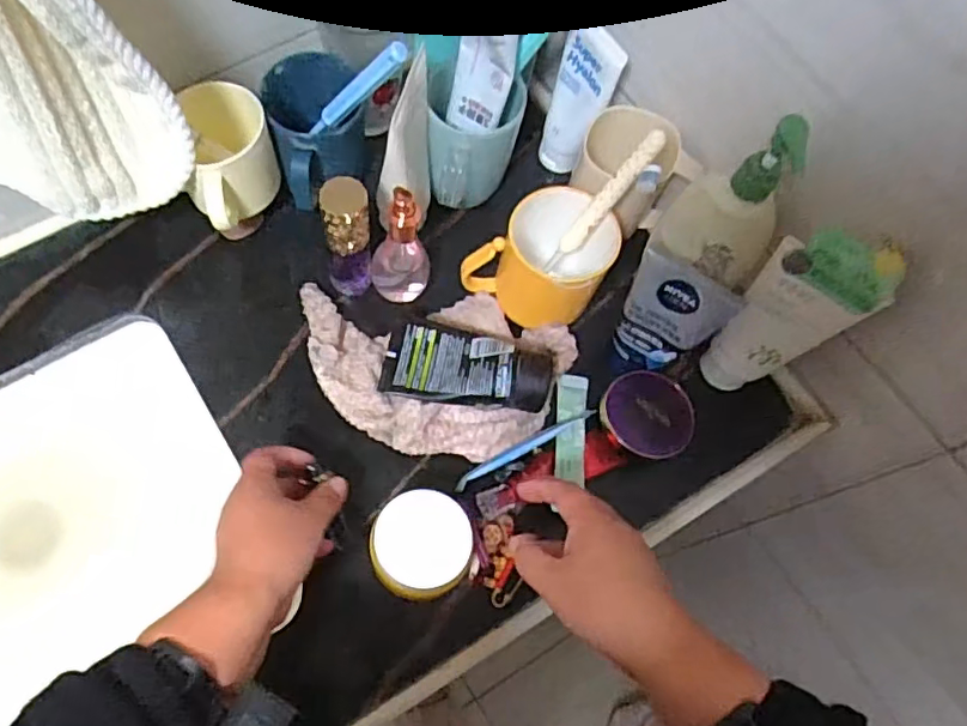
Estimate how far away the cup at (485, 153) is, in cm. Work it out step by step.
Edges: (451, 64), (451, 209)
Physical size parallel to the image plane: about 12.5 cm
Size in pixels = 209 - 64 = 145 px
Focal length: about 690 px
Distance = focal length * physical size / size in pixels = 690 * 12.5 / 145 = 59.5 cm
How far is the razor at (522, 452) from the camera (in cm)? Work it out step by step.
Edges: (455, 487), (591, 410)
Physical size parallel to the image plane: about 12.4 cm
Size in pixels = sqrt((591 - 455)^2 + (487 - 410)^2) = 156 px
Distance = focal length * physical size / size in pixels = 690 * 12.4 / 156 = 54.8 cm
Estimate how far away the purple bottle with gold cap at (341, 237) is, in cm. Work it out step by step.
Edges: (342, 175), (349, 298)
Physical size parallel to the image plane: about 9.9 cm
Size in pixels = sqrt((349 - 342)^2 + (298 - 175)^2) = 123 px
Distance = focal length * physical size / size in pixels = 690 * 9.9 / 123 = 55.5 cm
